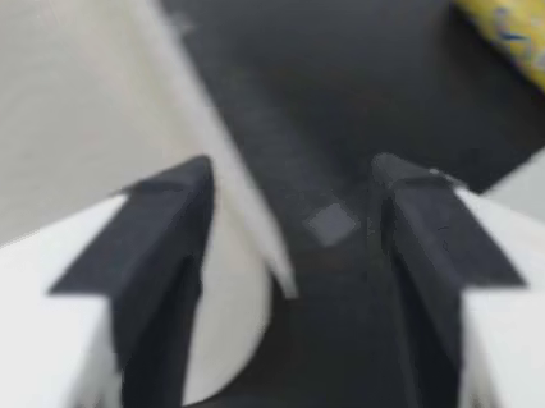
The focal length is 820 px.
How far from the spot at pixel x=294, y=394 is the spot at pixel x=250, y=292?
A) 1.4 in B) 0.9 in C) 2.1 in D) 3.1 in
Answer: C)
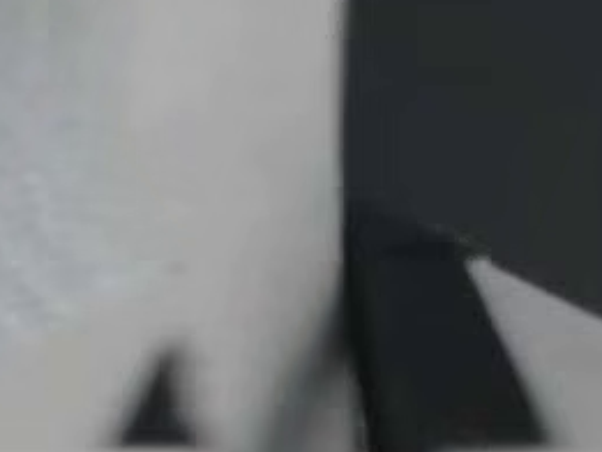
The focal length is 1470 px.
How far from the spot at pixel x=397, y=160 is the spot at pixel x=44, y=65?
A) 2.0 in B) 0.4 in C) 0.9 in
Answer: A)
